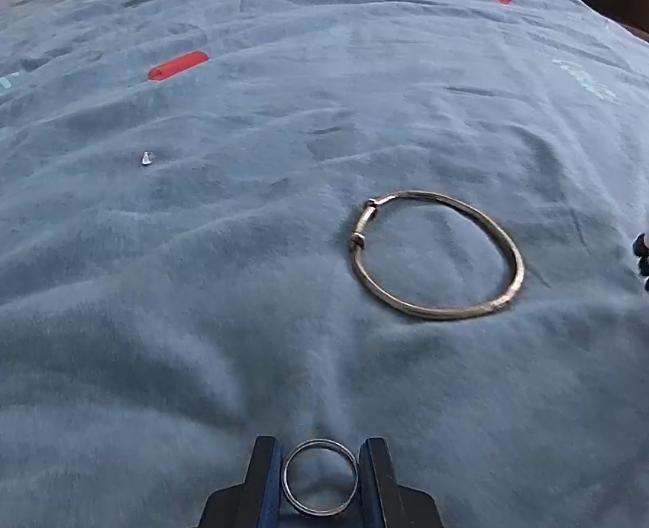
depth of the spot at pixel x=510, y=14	51 centimetres.
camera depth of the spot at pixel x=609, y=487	11 centimetres.
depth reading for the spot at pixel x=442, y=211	19 centimetres.
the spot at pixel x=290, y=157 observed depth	21 centimetres.
